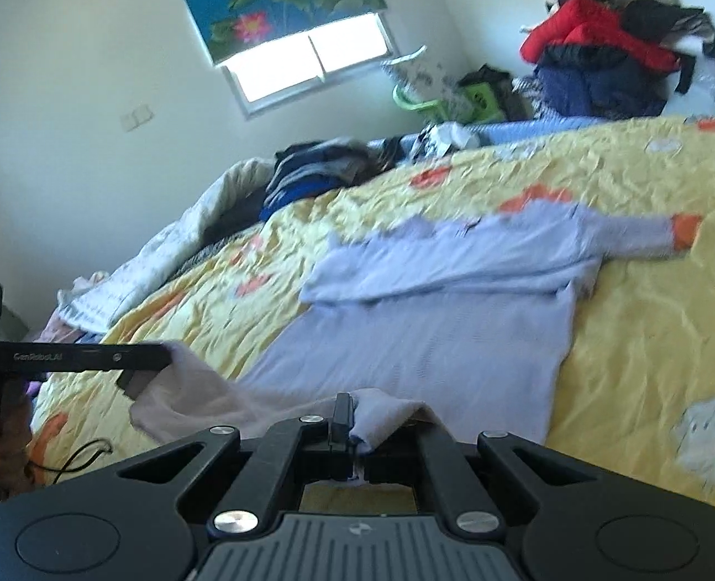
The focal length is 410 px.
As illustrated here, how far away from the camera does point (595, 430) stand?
0.191 m

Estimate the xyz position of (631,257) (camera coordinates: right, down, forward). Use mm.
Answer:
(238, -30, 300)

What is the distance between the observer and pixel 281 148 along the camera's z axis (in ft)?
7.422

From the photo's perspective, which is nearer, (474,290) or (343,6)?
(474,290)

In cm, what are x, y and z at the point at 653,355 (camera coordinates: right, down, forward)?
(18.8, 3.9, 21.0)

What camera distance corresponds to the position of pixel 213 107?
6.753 feet

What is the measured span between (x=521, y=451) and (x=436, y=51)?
9.868ft

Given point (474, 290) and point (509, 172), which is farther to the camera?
point (509, 172)

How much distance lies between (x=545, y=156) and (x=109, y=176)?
85.09 inches

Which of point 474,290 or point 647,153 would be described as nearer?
point 474,290

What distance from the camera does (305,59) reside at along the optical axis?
221.6cm

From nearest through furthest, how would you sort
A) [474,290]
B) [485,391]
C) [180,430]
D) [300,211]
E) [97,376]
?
[180,430] → [485,391] → [474,290] → [97,376] → [300,211]

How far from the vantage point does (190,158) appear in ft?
6.819

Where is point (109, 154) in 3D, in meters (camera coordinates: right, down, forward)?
(-1.362, -0.760, 1.884)

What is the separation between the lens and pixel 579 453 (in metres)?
0.185

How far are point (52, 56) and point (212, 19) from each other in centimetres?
98.0

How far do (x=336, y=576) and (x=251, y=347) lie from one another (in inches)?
16.67

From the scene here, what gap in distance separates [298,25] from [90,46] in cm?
125.1

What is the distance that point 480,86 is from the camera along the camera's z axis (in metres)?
2.233

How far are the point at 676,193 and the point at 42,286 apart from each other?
262.9cm

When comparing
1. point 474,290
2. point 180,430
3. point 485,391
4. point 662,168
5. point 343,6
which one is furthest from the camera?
point 343,6

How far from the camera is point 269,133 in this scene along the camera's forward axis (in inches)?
87.37

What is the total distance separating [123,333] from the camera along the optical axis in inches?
29.27
